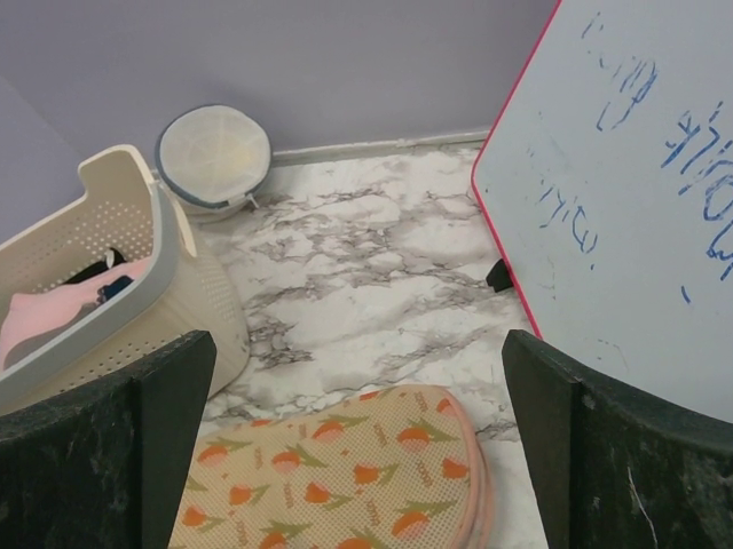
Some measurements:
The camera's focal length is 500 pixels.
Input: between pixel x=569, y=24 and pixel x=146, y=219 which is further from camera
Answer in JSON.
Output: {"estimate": "pixel x=146, y=219"}
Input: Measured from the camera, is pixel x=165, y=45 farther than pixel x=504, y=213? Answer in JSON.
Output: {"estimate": true}
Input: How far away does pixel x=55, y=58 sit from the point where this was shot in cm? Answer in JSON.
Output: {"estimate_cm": 75.8}
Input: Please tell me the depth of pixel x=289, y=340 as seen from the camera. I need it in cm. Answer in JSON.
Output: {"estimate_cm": 58.2}
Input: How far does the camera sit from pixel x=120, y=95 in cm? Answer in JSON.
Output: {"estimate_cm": 79.2}
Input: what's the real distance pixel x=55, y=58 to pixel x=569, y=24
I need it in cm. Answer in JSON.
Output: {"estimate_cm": 73.3}
